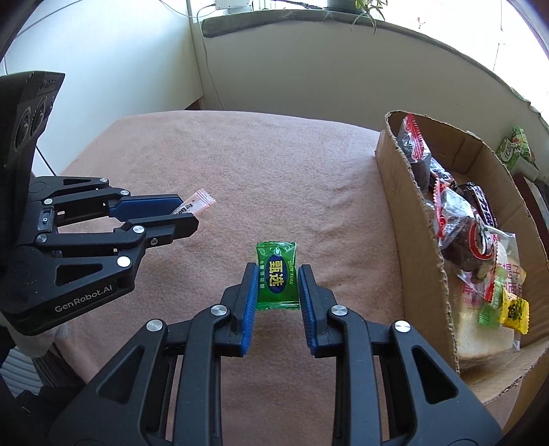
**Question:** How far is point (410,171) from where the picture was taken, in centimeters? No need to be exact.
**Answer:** The camera is 12 centimeters from point (410,171).

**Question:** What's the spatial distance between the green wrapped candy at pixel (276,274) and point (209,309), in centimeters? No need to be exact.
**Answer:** approx 5 centimeters

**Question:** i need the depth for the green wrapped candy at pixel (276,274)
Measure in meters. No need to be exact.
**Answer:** It's roughly 0.12 meters from the lens.

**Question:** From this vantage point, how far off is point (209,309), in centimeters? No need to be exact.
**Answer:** Estimated at 8 centimeters.

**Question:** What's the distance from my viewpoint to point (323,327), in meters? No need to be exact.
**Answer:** I'd say 0.07 meters.

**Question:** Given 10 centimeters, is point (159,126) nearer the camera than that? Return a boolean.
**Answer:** False

